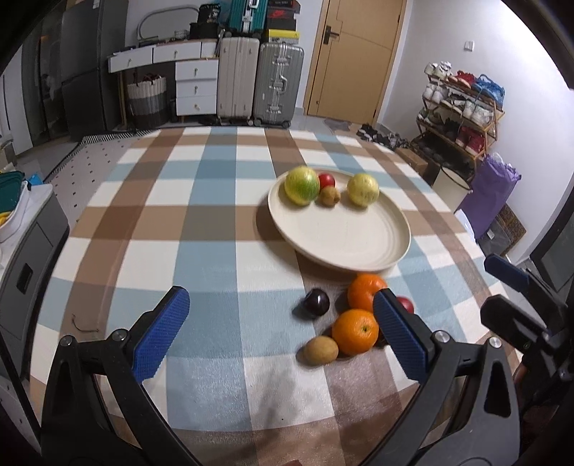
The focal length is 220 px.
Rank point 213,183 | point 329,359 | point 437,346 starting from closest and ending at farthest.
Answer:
point 437,346
point 329,359
point 213,183

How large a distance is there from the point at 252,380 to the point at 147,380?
88 millimetres

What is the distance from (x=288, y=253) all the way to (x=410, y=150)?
1713mm

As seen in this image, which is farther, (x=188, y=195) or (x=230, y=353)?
(x=188, y=195)

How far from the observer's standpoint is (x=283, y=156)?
41.7cm

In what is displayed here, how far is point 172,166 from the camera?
0.341 m

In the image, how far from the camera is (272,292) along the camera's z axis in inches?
8.09

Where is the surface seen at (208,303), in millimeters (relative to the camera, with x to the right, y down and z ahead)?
(-66, 72, 185)

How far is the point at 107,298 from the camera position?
161mm

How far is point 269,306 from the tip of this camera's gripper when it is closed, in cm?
7.6

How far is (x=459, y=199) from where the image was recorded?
99.5 centimetres

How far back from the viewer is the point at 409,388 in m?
0.138

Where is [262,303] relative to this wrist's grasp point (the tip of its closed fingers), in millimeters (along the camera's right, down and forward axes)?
(-17, 39, 64)

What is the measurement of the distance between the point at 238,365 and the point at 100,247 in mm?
210

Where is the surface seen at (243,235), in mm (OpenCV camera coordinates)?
(-43, 13, 253)

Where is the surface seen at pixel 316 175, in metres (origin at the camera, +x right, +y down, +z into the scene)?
(0.047, -0.064, 0.285)

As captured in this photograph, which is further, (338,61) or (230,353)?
(338,61)

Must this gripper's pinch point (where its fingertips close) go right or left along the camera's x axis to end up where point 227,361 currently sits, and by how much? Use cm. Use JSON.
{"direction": "left", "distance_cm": 4.3}

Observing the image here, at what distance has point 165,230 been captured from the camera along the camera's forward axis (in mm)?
238

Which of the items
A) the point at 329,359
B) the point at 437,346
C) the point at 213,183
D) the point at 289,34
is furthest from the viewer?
the point at 289,34

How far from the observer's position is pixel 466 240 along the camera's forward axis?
12.55 inches

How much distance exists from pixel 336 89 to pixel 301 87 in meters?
0.392

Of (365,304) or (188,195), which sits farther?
(188,195)

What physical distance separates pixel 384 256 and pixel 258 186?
0.205 metres

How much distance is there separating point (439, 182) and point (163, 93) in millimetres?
2150

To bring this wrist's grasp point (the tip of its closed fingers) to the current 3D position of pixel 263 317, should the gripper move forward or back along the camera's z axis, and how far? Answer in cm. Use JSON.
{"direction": "forward", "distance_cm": 5.4}

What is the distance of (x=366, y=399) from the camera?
0.439 feet
